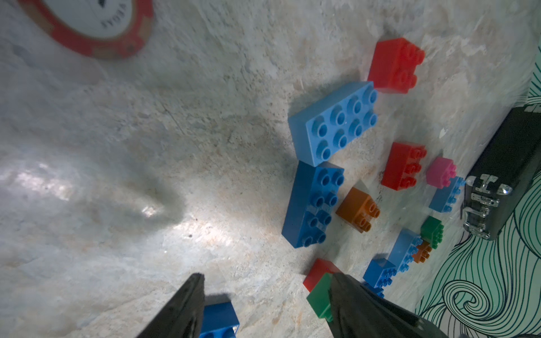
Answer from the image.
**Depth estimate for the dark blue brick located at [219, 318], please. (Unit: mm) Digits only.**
143

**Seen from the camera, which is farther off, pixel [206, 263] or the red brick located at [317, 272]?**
red brick located at [317, 272]

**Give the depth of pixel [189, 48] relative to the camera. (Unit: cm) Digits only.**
8.9

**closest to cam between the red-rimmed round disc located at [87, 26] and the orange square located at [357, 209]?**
red-rimmed round disc

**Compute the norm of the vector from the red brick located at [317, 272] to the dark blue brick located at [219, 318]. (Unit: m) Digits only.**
0.108

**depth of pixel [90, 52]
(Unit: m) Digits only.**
0.072

